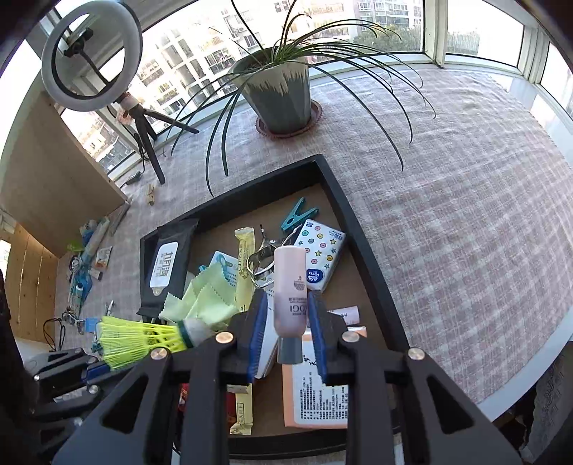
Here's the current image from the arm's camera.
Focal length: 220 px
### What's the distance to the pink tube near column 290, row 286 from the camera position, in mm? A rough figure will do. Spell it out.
One hundred eighteen millimetres

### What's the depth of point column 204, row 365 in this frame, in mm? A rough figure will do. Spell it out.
Sixty-one millimetres

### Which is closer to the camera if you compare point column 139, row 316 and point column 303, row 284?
Point column 303, row 284

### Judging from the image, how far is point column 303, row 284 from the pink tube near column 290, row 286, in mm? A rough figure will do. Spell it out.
Eight millimetres

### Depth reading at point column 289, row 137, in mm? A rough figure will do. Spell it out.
Three hundred seventy-four millimetres

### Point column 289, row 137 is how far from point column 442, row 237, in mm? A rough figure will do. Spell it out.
Three hundred four millimetres

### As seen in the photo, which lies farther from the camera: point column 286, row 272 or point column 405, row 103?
Point column 405, row 103

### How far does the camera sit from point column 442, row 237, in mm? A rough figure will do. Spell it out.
Two hundred forty-one millimetres

